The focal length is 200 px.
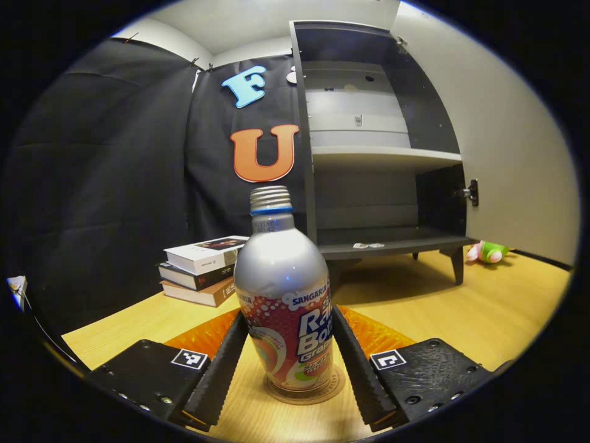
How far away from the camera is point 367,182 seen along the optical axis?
543mm

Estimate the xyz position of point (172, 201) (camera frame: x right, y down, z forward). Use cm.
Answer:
(-52.7, -9.9, 72.4)

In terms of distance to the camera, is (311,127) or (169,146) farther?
(169,146)

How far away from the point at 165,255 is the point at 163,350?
2.607 ft

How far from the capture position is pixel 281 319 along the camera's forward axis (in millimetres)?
94

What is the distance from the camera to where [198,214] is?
82.3cm

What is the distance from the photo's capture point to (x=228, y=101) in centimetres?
79.4

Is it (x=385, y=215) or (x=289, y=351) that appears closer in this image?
(x=289, y=351)

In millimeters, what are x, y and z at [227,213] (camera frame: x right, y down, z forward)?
(-288, -38, 804)

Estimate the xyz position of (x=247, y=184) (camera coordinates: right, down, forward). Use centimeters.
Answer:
(-19.6, -17.3, 78.9)

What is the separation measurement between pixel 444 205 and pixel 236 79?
1.167m

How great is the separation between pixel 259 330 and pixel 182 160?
2.984 feet

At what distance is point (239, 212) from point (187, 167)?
0.360 metres

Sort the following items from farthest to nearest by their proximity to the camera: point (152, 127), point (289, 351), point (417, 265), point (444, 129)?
point (152, 127) → point (417, 265) → point (444, 129) → point (289, 351)

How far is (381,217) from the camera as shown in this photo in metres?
0.554

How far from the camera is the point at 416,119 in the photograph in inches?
17.55

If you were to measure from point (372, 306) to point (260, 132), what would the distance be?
32.68 inches

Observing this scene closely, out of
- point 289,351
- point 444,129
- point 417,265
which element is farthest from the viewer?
point 417,265

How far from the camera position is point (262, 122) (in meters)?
0.778

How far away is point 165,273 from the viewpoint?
38.8cm

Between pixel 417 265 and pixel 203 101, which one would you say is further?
pixel 203 101

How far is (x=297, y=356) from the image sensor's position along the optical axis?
99 mm

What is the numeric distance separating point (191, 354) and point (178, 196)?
0.849 metres
